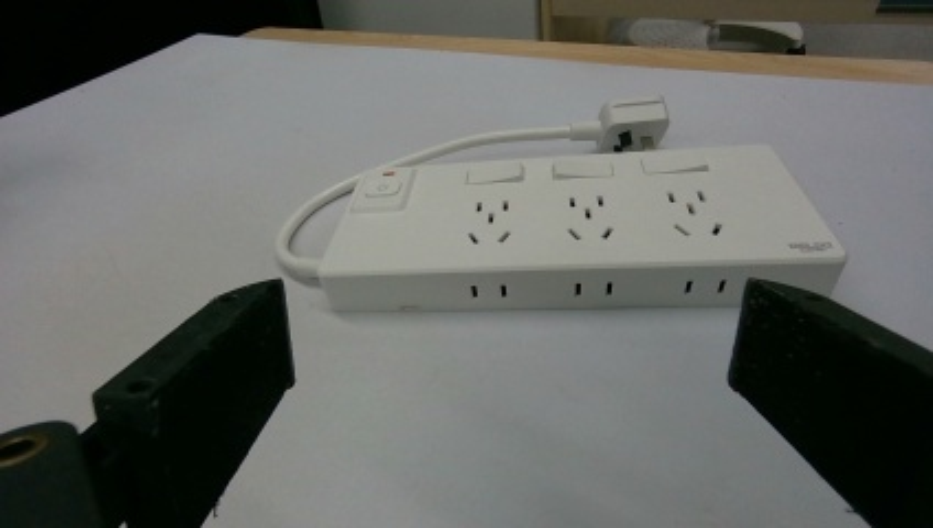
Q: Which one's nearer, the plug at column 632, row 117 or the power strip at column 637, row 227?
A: power strip
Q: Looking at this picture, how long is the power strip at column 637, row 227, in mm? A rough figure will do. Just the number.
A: 210
